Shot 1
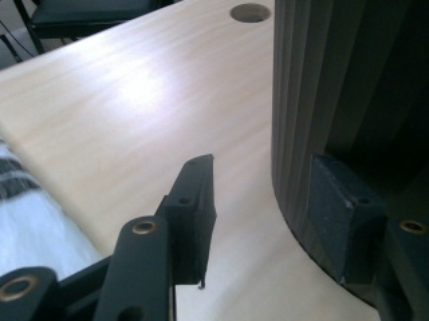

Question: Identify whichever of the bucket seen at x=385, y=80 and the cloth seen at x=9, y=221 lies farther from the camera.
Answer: The cloth

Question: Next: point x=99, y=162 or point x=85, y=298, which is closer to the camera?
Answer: Point x=85, y=298

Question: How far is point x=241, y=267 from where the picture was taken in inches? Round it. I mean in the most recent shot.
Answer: 7 inches

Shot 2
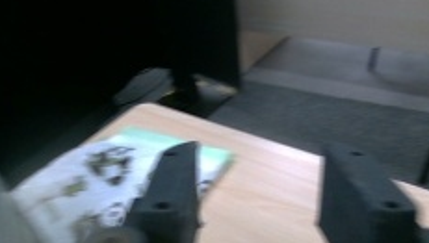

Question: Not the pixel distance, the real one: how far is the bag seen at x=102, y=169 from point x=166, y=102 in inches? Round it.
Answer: 54 inches

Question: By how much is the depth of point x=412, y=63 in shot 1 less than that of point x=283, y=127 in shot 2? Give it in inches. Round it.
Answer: 64 inches

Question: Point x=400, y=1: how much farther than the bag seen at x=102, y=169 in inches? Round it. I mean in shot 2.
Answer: 33 inches

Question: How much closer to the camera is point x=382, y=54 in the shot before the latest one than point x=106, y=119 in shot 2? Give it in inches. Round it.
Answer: 68 inches

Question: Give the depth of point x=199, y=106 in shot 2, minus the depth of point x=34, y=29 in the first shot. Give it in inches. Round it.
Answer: 41 inches

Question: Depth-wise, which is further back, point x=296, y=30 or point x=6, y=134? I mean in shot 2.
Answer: Point x=296, y=30

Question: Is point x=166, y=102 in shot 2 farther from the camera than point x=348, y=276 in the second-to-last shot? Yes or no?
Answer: Yes

